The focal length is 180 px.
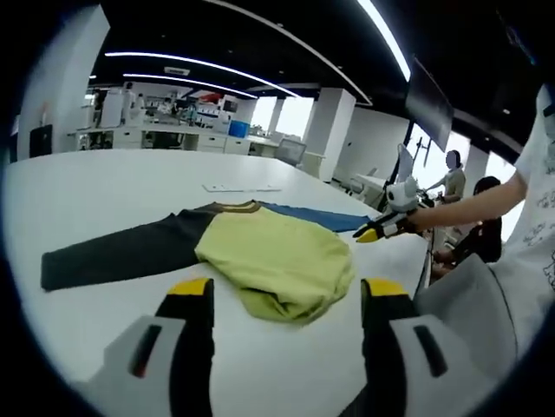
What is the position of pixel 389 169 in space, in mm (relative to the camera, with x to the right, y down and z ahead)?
(2899, -928, 4400)

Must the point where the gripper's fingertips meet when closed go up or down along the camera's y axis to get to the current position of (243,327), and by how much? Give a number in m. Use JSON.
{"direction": "down", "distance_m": 0.102}

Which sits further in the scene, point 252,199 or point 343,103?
point 343,103

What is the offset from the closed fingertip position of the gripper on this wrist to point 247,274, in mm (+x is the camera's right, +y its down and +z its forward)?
(-52, 53, 123)

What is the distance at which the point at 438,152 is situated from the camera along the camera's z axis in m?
3.057

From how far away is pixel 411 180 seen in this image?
35.3 cm

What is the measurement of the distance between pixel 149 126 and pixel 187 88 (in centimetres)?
479.4

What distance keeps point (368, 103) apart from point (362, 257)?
557.3cm

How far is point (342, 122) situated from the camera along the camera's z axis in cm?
436.3

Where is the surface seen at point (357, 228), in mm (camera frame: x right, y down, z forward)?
(243, 82, 574)

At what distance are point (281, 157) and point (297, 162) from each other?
0.275 metres

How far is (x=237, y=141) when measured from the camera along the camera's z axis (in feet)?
8.180

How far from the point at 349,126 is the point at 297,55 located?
2.863m

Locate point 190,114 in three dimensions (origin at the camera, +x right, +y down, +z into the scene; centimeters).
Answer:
(-307.2, -289.3, 484.9)

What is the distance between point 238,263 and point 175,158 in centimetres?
71.8

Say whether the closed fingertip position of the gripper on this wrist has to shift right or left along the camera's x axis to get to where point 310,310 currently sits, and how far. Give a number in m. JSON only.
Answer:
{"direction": "right", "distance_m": 0.038}

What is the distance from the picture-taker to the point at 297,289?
0.775ft

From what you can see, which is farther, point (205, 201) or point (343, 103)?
point (343, 103)

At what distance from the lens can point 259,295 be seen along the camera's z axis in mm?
224

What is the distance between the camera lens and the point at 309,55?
2803 millimetres

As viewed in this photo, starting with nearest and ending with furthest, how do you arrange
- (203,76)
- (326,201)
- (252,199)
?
(252,199)
(326,201)
(203,76)

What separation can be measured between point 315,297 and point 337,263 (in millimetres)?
123

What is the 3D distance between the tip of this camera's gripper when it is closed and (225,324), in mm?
132

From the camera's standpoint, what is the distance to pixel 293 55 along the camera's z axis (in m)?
2.964

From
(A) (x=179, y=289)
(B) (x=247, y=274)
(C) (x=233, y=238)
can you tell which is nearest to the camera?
(A) (x=179, y=289)

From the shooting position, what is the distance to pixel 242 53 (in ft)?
10.466

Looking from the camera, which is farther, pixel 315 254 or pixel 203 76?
pixel 203 76
